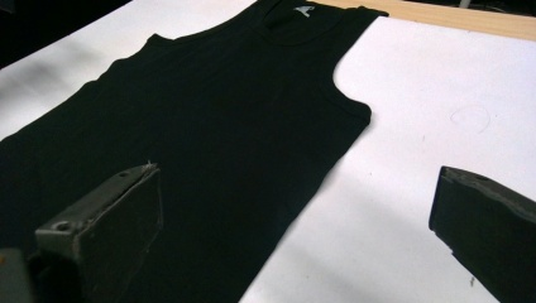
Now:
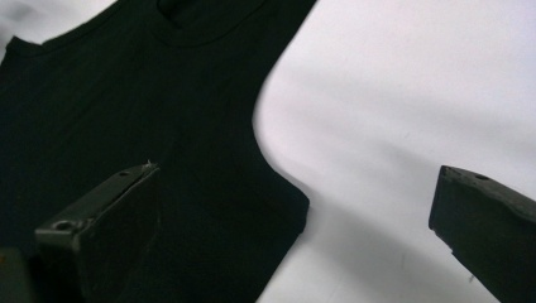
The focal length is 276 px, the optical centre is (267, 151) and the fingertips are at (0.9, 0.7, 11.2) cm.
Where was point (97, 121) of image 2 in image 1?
[227, 78]
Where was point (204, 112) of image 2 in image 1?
[300, 76]
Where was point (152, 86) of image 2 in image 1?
[263, 62]
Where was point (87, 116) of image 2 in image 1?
[219, 75]
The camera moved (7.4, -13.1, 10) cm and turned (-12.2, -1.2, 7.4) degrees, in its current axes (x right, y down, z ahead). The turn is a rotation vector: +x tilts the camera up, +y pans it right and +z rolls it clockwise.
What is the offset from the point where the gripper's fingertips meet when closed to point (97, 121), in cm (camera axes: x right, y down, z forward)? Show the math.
Same point in image 1: (227, 78)
Lens distortion: small
Without the rotation = (227, 78) rotated by (12.2, 1.2, -7.4) degrees = (216, 17)
Shift in x = 216 - 97 = 119 px
Pixels from centre = 216 - 267 = -51 px
Depth = (focal length * move right - pixels from centre * move ahead) / shift = (276 * 7.4 - (-51) * 10) / 119 = (2042.4 - (-510)) / 119 = 2552.4 / 119 = 21.4 cm
Right of the camera = (x - centre x) * depth / focal length = (97 - 267) * 21.4 / 276 = -13.2 cm
Down from the camera = (y - centre y) * depth / focal length = (121 - 151) * 21.4 / 276 = -2.3 cm
Offset = (right, down, depth) - fingertips = (-13.2, -2.3, 21.4) - (0.9, 0.7, 11.2) = (-14.1, -3.0, 10.2) cm
Would the fingertips close on that exact spot? no
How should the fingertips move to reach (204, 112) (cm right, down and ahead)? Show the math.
Same point in image 1: (300, 76)
Lens distortion: small
Without the rotation = (300, 76) rotated by (12.2, 1.2, -7.4) degrees = (294, 3)
Shift in y = 3 - 112 = -109 px
Pixels from centre = 3 - 151 = -148 px
Depth = (focal length * move down - pixels from centre * move ahead) / shift = (276 * (-13.1) - (-148) * 10) / (-109) = (-3615.6 - (-1480)) / (-109) = -2135.6 / (-109) = 19.6 cm
Right of the camera = (x - centre x) * depth / focal length = (204 - 267) * 19.6 / 276 = -4.5 cm
Down from the camera = (y - centre y) * depth / focal length = (112 - 151) * 19.6 / 276 = -2.8 cm
Offset = (right, down, depth) - fingertips = (-4.5, -2.8, 19.6) - (0.9, 0.7, 11.2) = (-5.4, -3.5, 8.4) cm
Would the fingertips close on that exact spot? no
